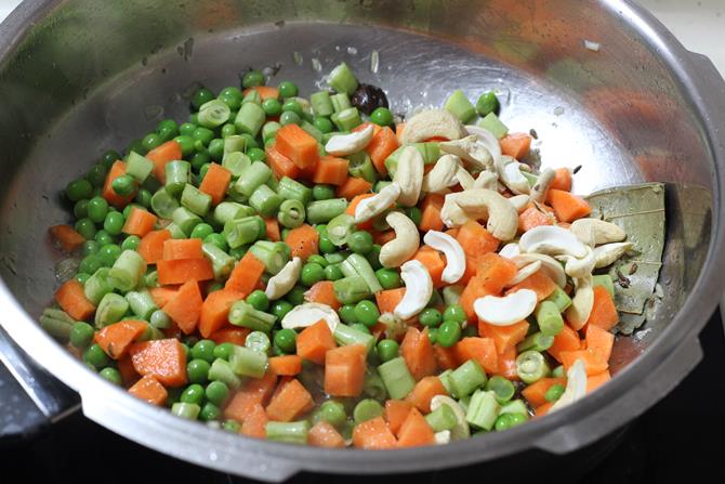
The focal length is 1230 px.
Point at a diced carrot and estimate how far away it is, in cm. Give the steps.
Position in the image: (160, 361)
Edges: (130, 347), (185, 371)
Apparent span = sqrt((185 - 130)^2 + (371 - 347)^2) = 60 px
Physical span: about 1.9 cm
Depth = focal length * physical span / apparent span = 1230 * 1.9 / 60 = 39.0 cm
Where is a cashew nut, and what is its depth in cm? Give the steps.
Position in the image: (482, 210)
Edges: (444, 201), (517, 221)
Apparent span = sqrt((517 - 444)^2 + (221 - 201)^2) = 76 px
Physical span: about 2.5 cm
Depth = focal length * physical span / apparent span = 1230 * 2.5 / 76 = 40.5 cm
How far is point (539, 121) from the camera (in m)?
0.462
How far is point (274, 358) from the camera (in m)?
0.391
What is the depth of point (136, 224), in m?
0.427
